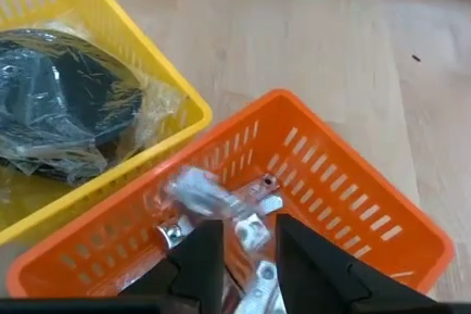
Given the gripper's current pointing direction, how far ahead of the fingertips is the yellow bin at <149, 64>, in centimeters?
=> approx. 9.8 cm
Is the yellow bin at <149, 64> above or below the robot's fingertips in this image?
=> above
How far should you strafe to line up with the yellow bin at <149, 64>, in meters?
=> left 0.046 m
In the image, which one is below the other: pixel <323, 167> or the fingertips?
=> the fingertips
